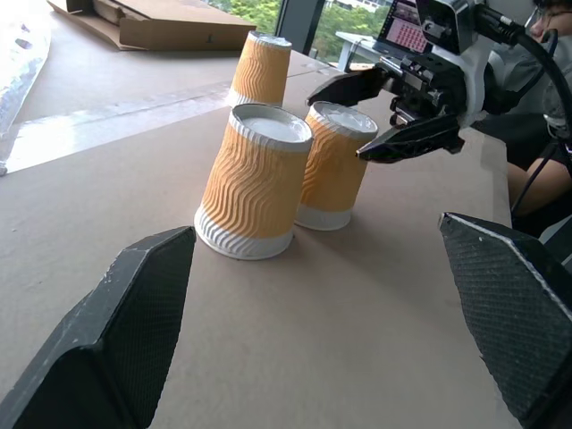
Tell me how far into the scene the spot at (234, 391) sits, measured from the camera. Give it in cm. Tell me briefly. 16.2 centimeters.
Tell me if the spot at (147, 41) is beyond 20 centimeters from the camera. Answer yes or no. yes
Judging by depth only, is the spot at (155, 382) nearer to the viewer than the spot at (494, 92)? Answer yes or no. yes
For this image, determine the depth of the spot at (50, 100). Give it in cm. Tell me briefly. Approximately 31.9 centimeters.
Report the depth value at the spot at (197, 303). Give it in cm. Tell me briefly. About 19.4 centimeters from the camera.
the depth at the spot at (388, 136)? Give it in cm. Tell me briefly. Estimated at 25.0 centimeters.
how far away is the spot at (155, 382) from the spot at (388, 136)
Give it in cm. Tell me briefly. Just about 22.3 centimeters.
